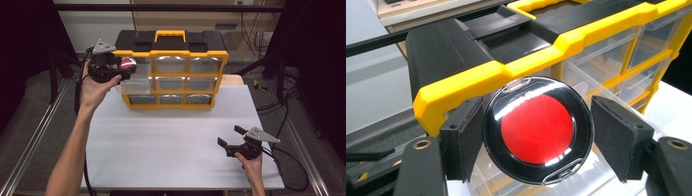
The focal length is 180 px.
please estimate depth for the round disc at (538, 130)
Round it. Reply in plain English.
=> Depth: 8 cm.
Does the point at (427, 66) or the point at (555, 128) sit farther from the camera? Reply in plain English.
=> Probably the point at (427, 66).
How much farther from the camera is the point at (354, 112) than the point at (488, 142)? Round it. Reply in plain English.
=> About 118 cm further away.
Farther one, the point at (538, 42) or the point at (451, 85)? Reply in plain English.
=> The point at (538, 42), by depth.
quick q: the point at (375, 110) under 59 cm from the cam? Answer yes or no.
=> No.
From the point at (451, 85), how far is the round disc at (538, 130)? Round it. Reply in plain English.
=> Looks like 8 cm.
